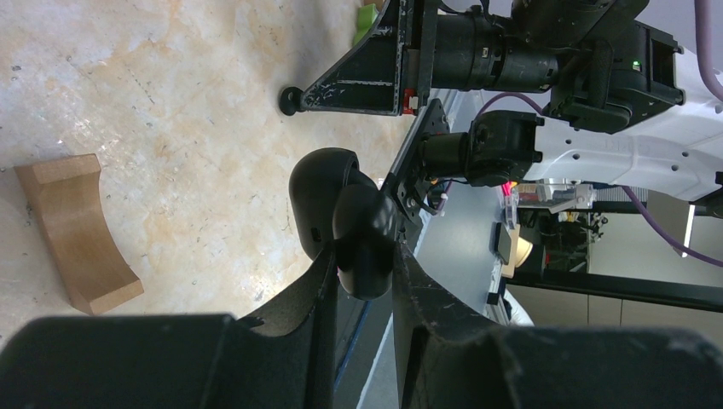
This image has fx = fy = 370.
**Which one is deeper in the image, the spot at (x=435, y=216) or the charging case located at (x=328, y=196)? Answer in a sentence.**
The spot at (x=435, y=216) is deeper.

**Which one is deeper in the image, the spot at (x=218, y=190) or the spot at (x=492, y=252)? Answer in a sentence.**
The spot at (x=492, y=252) is deeper.

**Which one is deeper in the image, the spot at (x=179, y=305) or the spot at (x=355, y=73)? Answer in a sentence.**
The spot at (x=355, y=73) is deeper.

**Which one is deeper in the image, the spot at (x=424, y=26) or the spot at (x=553, y=191)? Answer in a sentence.**
The spot at (x=553, y=191) is deeper.

**Could you work out the distance between the charging case located at (x=328, y=196) and the spot at (x=435, y=216), in centimeters? Tell me briefly.**
Close to 46.5 centimetres.

**Using depth, how far is the spot at (x=424, y=26) from the spot at (x=355, y=73), in centimeters? Tell me briefly.**
Roughly 6.2 centimetres in a straight line.

**What is the true 3D distance from the spot at (x=179, y=305) to the spot at (x=553, y=191), in centimeters? Tell me briefly.**
Around 101.0 centimetres.

